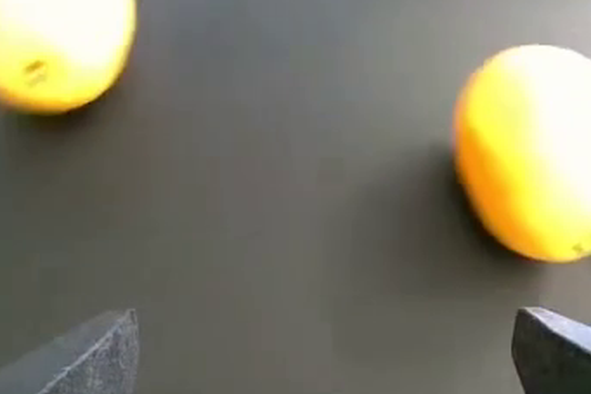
### Scanning the camera image from right to left, does the round yellow fruit near <553, 151> show up later than the gripper?
[1] yes [2] no
2

### To tow the round yellow fruit near <553, 151> closer to the centre of the photo, which side of it should the rope be tied to, right or left?
[1] left [2] right
1

